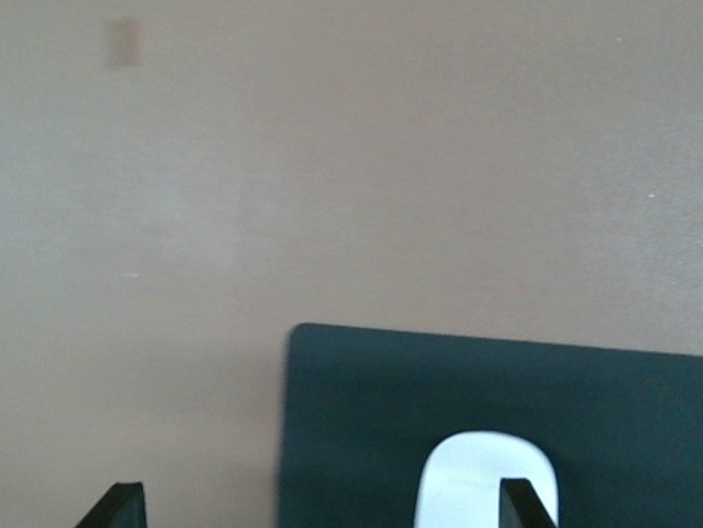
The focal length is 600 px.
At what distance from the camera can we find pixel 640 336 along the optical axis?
24.3cm

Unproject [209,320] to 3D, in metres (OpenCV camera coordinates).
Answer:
(-0.074, 0.030, 0.315)

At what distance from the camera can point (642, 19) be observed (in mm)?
248

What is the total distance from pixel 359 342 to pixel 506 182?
0.331ft

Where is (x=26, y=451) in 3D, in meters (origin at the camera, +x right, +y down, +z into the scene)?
(-0.193, 0.112, 0.355)

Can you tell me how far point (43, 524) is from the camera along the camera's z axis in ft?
1.144

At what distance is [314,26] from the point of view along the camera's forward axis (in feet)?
0.990

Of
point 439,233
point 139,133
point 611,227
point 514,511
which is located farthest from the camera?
point 139,133

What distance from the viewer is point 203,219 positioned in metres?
0.319

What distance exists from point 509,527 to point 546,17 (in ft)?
0.714

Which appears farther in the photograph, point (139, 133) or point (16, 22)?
point (16, 22)

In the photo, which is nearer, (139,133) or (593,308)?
(593,308)

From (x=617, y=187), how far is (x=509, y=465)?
0.126 metres

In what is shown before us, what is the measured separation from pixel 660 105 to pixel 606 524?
6.92 inches

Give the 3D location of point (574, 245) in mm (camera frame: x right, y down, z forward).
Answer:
(96, -8, 254)

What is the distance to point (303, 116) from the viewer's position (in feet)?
0.990

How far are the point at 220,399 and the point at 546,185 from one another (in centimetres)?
19.3

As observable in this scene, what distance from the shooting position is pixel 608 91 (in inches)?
9.91

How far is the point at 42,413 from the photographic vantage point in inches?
13.87

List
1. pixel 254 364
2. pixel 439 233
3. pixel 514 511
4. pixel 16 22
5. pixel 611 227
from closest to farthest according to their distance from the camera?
pixel 514 511, pixel 611 227, pixel 439 233, pixel 254 364, pixel 16 22

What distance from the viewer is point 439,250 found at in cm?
27.4

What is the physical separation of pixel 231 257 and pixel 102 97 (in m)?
0.129

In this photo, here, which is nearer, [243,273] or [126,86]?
[243,273]
